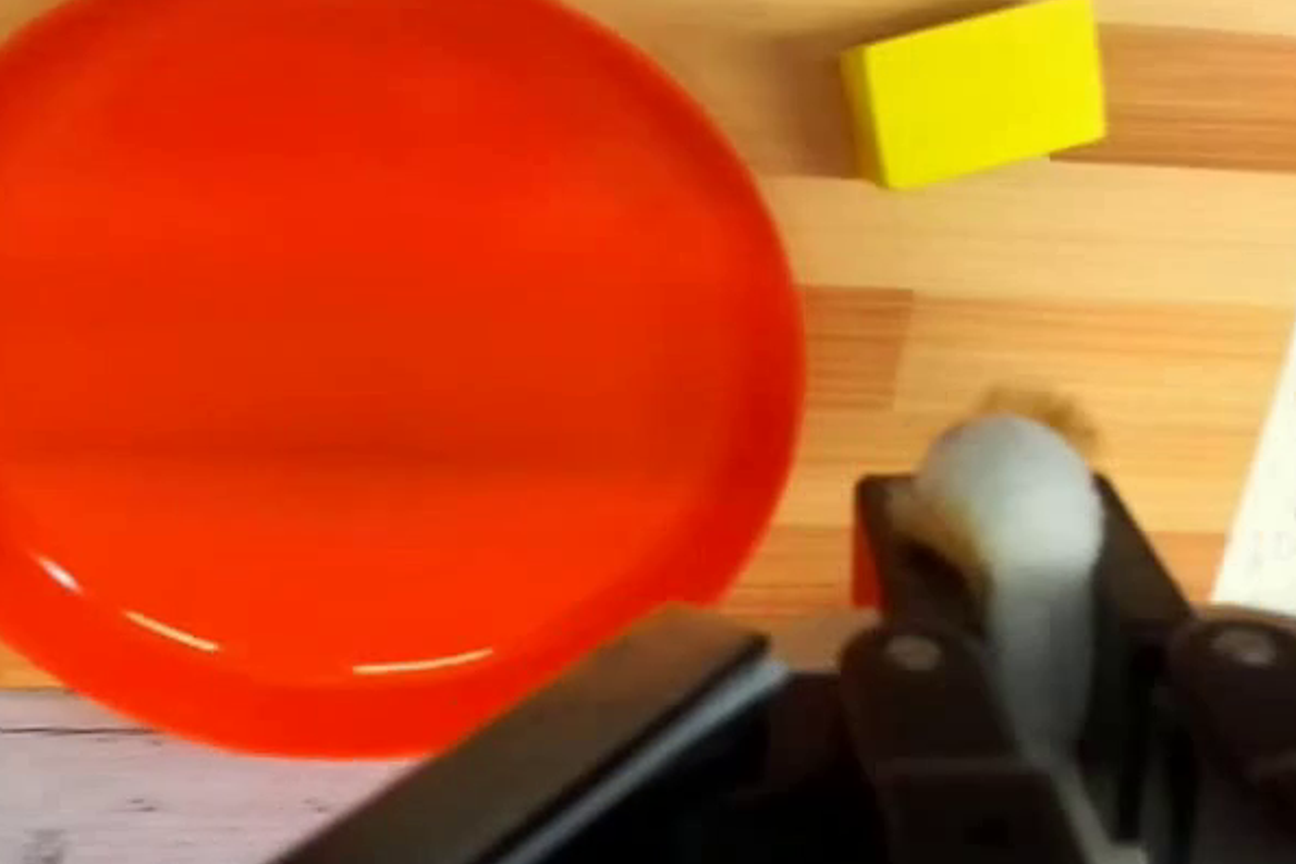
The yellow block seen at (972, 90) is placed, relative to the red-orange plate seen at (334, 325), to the right in this shot.
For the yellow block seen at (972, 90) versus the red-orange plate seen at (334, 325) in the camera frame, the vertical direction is up.
